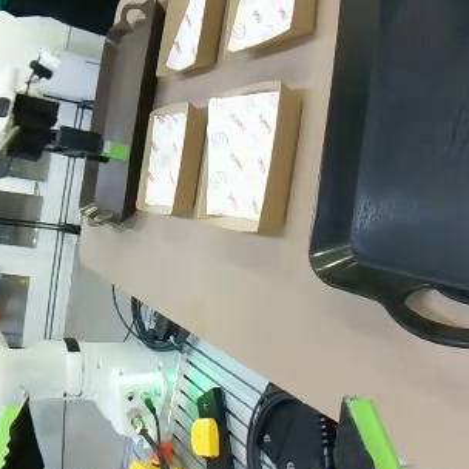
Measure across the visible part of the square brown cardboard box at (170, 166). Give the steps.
Physical size ~ 14.8 cm
Edges: (164, 213), (180, 103)
Size in the image = sqrt((180 - 164)**2 + (213 - 103)**2) = 111 px
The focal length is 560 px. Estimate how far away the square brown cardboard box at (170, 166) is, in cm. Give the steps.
Depth = focal length * physical size / size in the image = 560 * 14.8 / 111 = 74.7 cm
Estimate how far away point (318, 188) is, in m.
0.43
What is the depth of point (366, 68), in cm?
41.7
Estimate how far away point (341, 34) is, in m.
0.42
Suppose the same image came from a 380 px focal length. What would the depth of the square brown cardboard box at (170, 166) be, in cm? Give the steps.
Depth = focal length * physical size / size in the image = 380 * 14.8 / 111 = 50.7 cm
